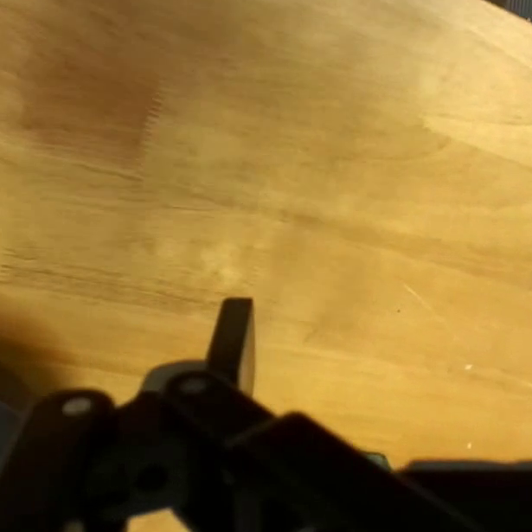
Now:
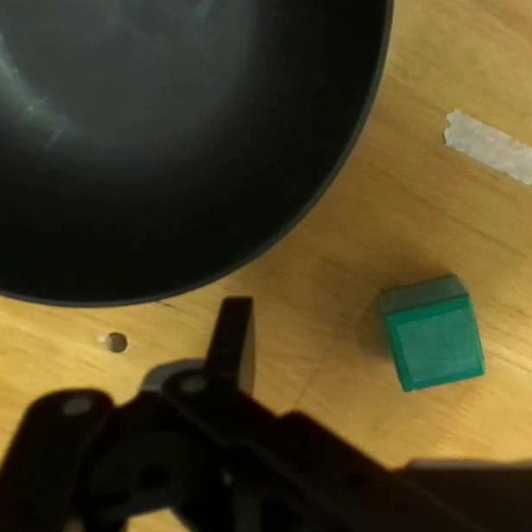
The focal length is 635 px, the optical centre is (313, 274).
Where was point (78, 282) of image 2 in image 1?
out of view
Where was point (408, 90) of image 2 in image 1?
hidden
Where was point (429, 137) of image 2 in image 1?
hidden
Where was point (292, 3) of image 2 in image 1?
hidden
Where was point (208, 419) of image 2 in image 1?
on the gripper
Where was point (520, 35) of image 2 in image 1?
hidden
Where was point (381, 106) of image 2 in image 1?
hidden
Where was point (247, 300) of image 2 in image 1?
on the gripper
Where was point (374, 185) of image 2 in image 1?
hidden
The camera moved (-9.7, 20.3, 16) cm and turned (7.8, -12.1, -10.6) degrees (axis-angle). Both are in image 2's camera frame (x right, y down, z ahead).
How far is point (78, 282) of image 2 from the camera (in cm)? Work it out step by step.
Match in image 1: out of view, so can't triangulate
Estimated depth: about 19.8 cm
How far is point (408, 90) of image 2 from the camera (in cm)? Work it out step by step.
Match in image 1: hidden, so can't triangulate
Estimated depth: about 23.4 cm
